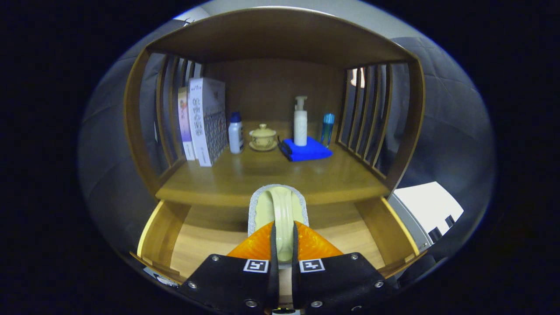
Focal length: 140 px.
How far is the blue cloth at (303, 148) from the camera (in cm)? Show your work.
Actual span ≈ 13.3 cm
Endpoints: (281, 151), (324, 146)
Span in the image = √((324 - 281)² + (151 - 146)²) = 43 px
Distance from the camera = focal length × actual span / span in the image = 140 × 13.3 / 43 = 43.3 cm
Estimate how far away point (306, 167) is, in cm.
35.5
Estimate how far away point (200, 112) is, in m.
0.253
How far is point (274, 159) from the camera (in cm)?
38.6
